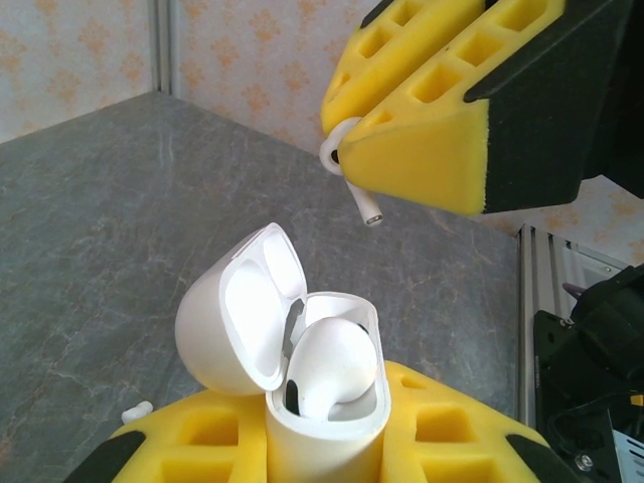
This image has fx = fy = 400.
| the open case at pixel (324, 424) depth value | 6.0 centimeters |
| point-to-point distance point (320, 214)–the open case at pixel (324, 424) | 50.6 centimeters |
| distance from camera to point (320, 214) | 56.2 centimeters |
